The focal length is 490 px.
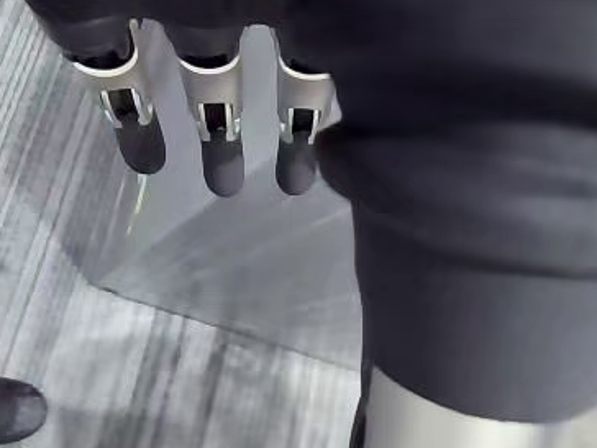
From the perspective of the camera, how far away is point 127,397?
53.8 cm

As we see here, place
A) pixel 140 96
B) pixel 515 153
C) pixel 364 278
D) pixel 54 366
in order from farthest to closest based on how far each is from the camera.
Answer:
pixel 54 366, pixel 140 96, pixel 364 278, pixel 515 153

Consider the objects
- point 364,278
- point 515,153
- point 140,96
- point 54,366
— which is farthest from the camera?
point 54,366

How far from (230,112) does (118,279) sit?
410 millimetres

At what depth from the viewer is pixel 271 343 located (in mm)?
641

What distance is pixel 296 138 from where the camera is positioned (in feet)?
0.56

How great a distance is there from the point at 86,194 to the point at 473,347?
0.56m

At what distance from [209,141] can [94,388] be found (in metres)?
0.43

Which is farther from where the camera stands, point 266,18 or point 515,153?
point 266,18

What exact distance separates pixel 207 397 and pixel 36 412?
0.573 ft

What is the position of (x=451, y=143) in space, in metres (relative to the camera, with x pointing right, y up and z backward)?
(0.018, 0.009, -0.057)

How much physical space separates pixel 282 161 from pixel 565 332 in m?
0.13

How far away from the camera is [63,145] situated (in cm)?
56.5

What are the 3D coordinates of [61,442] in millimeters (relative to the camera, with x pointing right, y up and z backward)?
(-236, -219, -498)

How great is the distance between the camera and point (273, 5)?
0.08m

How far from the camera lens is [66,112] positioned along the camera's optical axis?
574 millimetres

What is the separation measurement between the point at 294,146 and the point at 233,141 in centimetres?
2.7

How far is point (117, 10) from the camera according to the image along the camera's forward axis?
9.3 centimetres

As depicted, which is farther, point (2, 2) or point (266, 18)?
point (2, 2)

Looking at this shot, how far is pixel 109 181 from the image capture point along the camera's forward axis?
1.893 ft

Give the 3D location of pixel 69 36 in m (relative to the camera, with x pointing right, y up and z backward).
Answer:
(-0.049, 0.040, -0.113)

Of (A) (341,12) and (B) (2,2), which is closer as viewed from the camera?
(A) (341,12)

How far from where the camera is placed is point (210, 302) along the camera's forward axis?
539 mm
